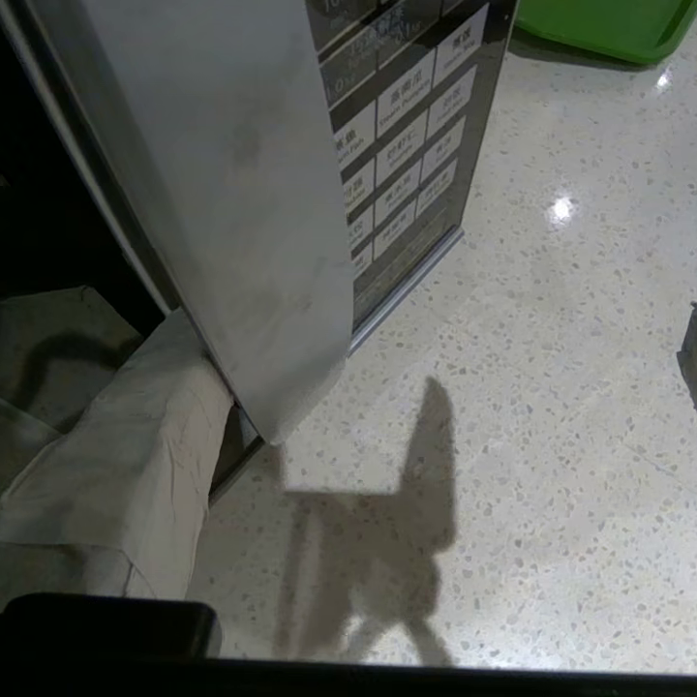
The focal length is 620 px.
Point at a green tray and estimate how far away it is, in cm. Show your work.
Pixel: (630, 30)
Endpoints: (527, 31), (685, 31)
Size in the image = 685 - 527 = 158 px
Real size ~ 9.3 cm
Distance from the camera = focal length * real size / size in the image = 620 * 9.3 / 158 = 36.5 cm
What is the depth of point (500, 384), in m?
0.288
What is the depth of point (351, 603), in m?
0.247
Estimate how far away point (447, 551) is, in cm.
25.8
